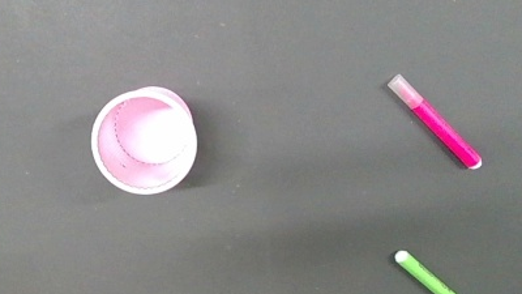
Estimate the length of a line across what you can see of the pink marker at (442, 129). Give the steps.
Actual size ≈ 13.1 cm
Edge pixels: (393, 78), (478, 167)
Size in pixels = √((478 - 393)² + (167 - 78)²) = 123 px
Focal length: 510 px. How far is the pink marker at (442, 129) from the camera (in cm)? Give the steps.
Depth = focal length × actual size / size in pixels = 510 × 13.1 / 123 = 54.3 cm
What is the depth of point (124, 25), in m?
0.497
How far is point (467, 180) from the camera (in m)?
0.541
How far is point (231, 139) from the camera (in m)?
0.529
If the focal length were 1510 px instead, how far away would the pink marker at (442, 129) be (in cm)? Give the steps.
Depth = focal length × actual size / size in pixels = 1510 × 13.1 / 123 = 160.8 cm
